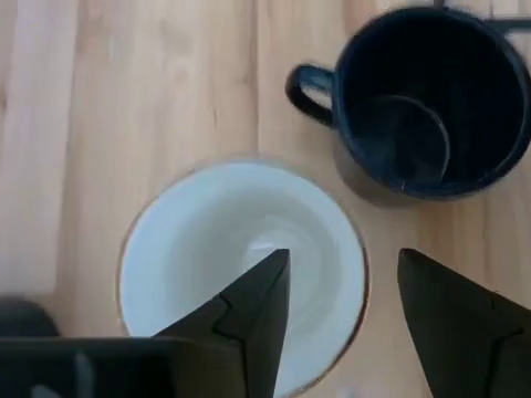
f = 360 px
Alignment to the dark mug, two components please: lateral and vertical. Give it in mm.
right 73 and up 22
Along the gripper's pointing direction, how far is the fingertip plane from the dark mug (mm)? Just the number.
171
